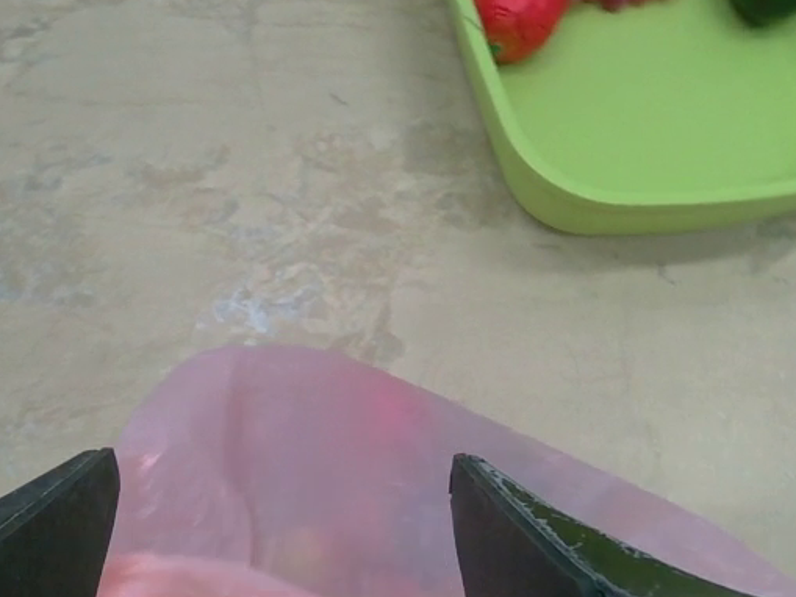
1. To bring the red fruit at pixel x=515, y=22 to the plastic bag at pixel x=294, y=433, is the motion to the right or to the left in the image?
Left
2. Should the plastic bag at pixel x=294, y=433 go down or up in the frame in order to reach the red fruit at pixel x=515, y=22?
Up
